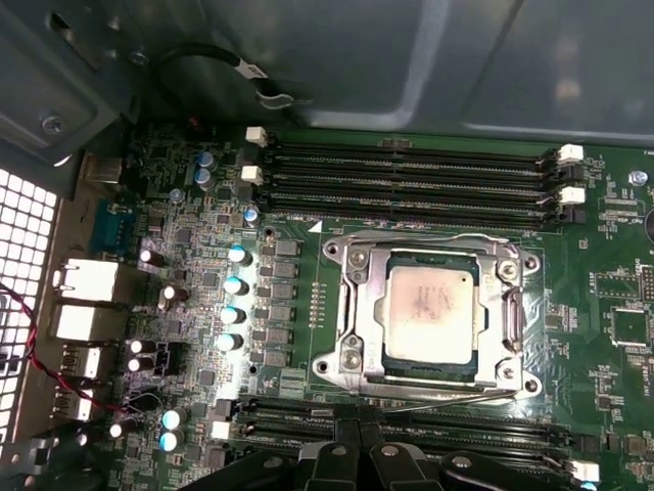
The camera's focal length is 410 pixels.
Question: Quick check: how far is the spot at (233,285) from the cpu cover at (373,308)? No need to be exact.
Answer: Roughly 66 mm in a straight line.

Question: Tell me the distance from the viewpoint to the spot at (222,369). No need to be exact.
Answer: Depth: 189 mm.

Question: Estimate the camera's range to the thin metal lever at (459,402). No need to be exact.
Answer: About 178 mm from the camera.

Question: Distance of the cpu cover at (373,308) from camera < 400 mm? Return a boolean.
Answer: True

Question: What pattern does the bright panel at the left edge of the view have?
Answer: A grid of holes

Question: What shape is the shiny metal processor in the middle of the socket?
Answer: Roughly square with rounded corners

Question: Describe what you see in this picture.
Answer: A green computer motherboard sits inside a grey metal case, with a processor in its socket between two banks of memory slots and your dark gripper at the bottom edge.

